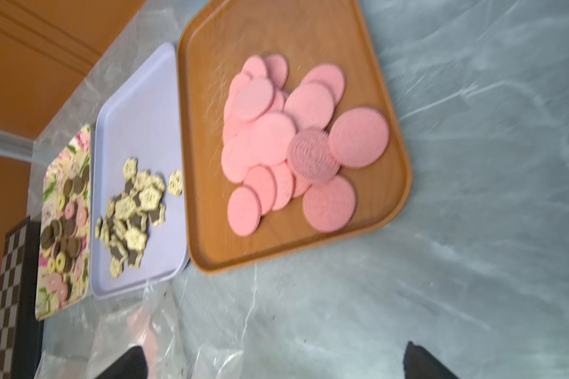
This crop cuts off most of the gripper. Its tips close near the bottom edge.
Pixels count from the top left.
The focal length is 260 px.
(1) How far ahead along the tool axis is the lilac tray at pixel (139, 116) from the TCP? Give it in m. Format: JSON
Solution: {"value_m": 0.36}
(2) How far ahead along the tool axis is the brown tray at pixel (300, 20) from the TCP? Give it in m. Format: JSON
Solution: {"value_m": 0.24}
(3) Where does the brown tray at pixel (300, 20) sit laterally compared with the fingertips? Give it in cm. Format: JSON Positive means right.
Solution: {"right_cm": 2}
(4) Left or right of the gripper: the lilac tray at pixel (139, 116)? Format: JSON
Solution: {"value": "left"}
